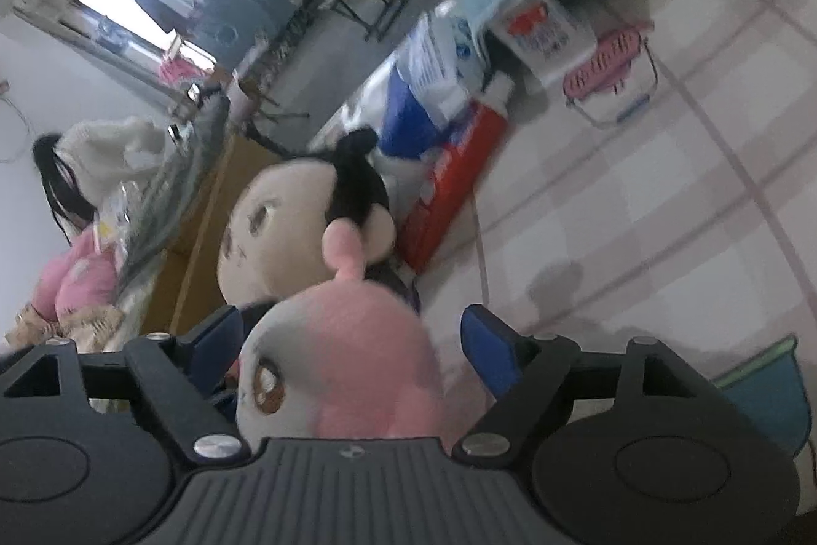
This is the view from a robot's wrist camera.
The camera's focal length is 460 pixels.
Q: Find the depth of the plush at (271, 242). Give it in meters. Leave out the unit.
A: 0.280
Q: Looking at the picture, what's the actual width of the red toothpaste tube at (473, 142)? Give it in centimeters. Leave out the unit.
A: 2.8
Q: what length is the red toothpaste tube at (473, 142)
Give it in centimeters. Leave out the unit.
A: 14.1
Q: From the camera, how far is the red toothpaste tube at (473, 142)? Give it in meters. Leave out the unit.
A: 0.284
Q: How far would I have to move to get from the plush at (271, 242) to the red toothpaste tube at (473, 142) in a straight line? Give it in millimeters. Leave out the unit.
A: 141
